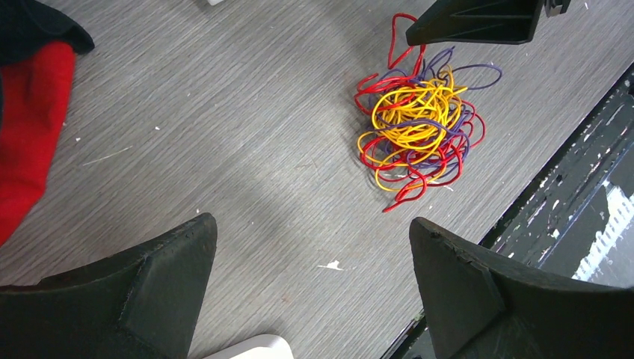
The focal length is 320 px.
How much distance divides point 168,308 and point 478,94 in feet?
1.136

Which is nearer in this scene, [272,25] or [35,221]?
[35,221]

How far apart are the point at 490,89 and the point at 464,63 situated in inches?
1.61

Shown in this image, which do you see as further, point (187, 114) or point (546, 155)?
point (546, 155)

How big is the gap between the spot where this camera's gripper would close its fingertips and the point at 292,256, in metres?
0.145

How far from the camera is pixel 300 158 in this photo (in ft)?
0.943

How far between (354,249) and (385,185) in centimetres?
6.7

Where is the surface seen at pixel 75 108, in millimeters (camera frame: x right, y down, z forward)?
(-182, -55, 241)

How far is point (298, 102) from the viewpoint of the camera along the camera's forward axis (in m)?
0.287

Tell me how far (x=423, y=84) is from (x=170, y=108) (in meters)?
0.207

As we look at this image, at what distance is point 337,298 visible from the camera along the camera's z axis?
296 millimetres

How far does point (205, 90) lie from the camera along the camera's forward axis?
266 mm

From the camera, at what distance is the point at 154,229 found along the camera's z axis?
255 mm

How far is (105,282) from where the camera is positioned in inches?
2.85

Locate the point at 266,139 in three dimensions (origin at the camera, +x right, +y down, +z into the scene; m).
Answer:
(-0.043, -0.036, 0.279)

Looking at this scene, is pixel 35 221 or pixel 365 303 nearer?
pixel 35 221

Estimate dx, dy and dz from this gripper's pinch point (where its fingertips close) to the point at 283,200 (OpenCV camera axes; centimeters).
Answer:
(-2.6, -0.2, 13.4)

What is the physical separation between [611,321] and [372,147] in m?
0.250

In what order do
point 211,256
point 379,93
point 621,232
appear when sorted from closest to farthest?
point 211,256 → point 379,93 → point 621,232

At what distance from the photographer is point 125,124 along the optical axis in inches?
9.85

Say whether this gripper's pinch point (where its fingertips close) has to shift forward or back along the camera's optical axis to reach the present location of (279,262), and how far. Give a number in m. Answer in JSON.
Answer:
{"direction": "forward", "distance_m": 0.133}

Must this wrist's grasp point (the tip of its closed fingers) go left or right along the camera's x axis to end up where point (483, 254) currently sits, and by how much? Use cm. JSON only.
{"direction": "right", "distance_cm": 5.2}

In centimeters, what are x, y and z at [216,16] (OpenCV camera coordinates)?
(-8.4, -13.8, 26.8)

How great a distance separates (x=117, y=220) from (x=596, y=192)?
0.502 metres

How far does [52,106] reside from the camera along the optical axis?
226 millimetres

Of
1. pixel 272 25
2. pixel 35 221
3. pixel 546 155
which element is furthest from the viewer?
pixel 546 155

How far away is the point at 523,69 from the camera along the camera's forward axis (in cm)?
35.4
